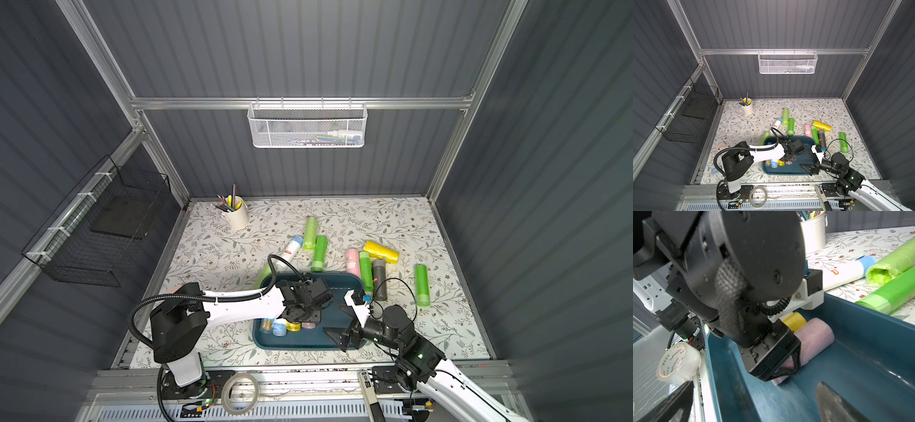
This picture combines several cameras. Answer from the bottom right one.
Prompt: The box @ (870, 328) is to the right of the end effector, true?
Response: yes

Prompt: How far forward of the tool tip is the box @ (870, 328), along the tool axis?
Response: 3.6 in

